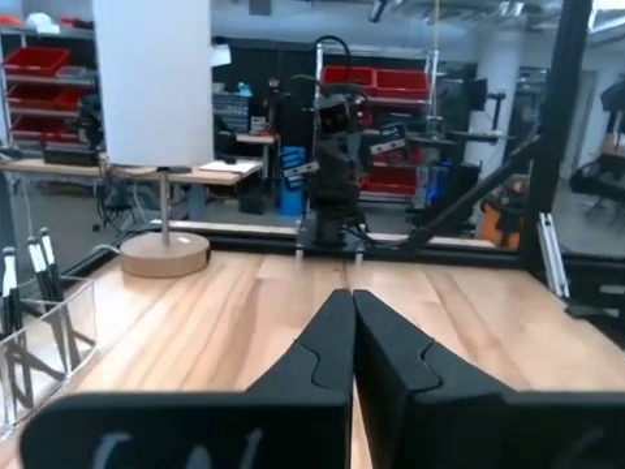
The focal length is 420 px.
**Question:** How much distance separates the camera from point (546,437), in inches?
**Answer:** 1.4

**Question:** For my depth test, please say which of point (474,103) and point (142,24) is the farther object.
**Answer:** point (474,103)

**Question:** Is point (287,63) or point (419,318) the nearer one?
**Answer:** point (419,318)

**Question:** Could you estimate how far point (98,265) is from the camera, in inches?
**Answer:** 25.8

